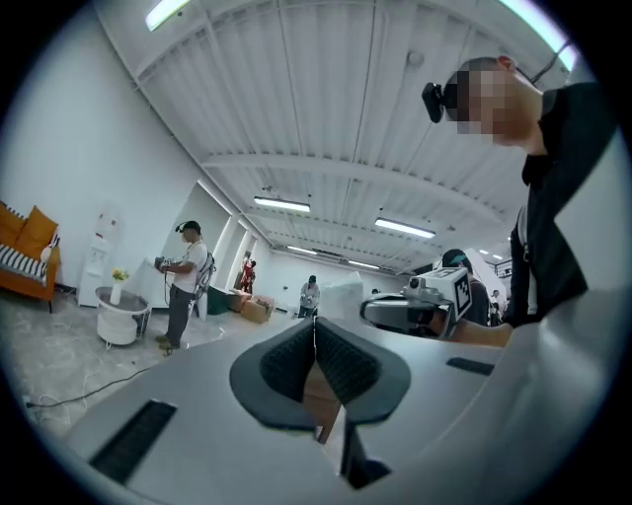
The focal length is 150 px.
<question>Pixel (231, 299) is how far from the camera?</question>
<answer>around 3.54 metres</answer>
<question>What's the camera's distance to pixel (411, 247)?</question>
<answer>around 3.45 metres</answer>
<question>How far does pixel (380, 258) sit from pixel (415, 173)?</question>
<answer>around 3.30 metres</answer>
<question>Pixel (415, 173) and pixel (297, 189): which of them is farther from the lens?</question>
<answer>pixel (297, 189)</answer>
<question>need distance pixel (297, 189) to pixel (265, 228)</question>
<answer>around 2.51 metres</answer>
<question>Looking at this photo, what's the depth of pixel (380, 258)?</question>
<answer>around 4.58 metres</answer>
